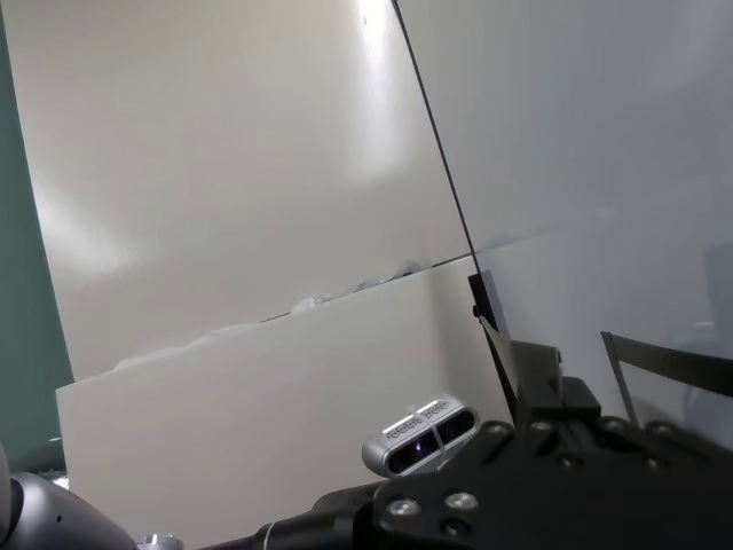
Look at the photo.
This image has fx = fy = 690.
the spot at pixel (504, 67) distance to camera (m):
0.47
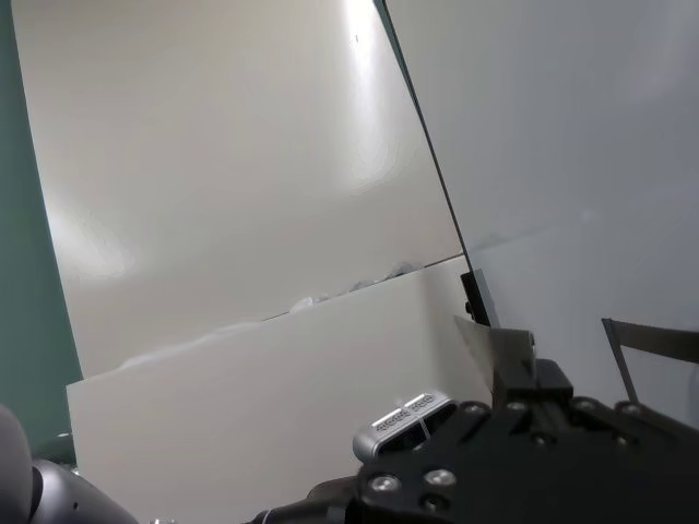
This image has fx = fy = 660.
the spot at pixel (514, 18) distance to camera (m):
0.41
